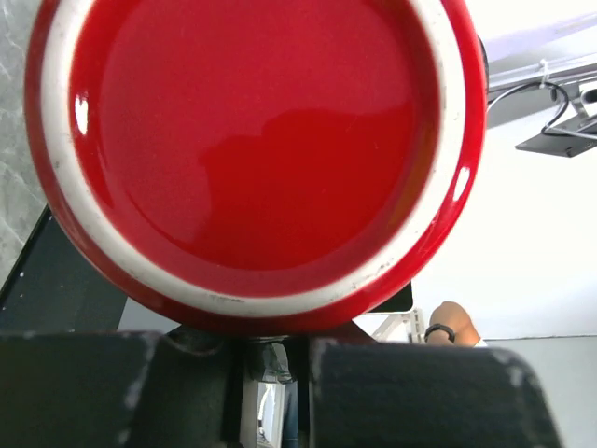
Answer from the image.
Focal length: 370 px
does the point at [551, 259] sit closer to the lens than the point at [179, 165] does No
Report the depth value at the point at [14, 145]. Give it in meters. 0.321 meters
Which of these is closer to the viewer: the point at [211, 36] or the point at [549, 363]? The point at [211, 36]
